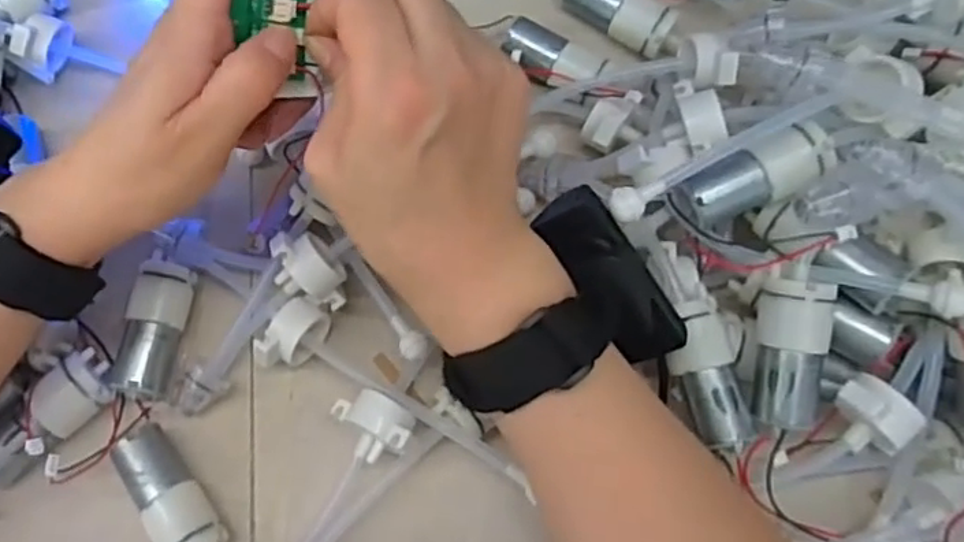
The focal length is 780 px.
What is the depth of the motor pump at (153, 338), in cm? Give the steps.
Endpoints: (172, 262), (133, 399)
Real span ≈ 6.5 cm
Span in pixels = √((172 − 133)² + (399 − 262)²) = 142 px
Depth = focal length × real span / span in pixels = 780 × 6.5 / 142 = 35.7 cm
